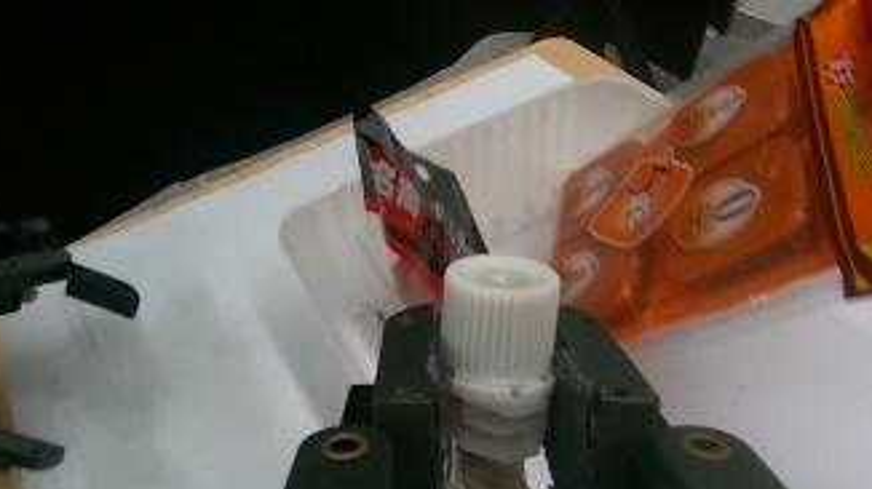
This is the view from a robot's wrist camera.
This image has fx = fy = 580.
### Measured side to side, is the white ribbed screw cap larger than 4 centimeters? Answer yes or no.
no

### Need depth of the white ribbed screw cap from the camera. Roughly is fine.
Looks like 9 centimeters.

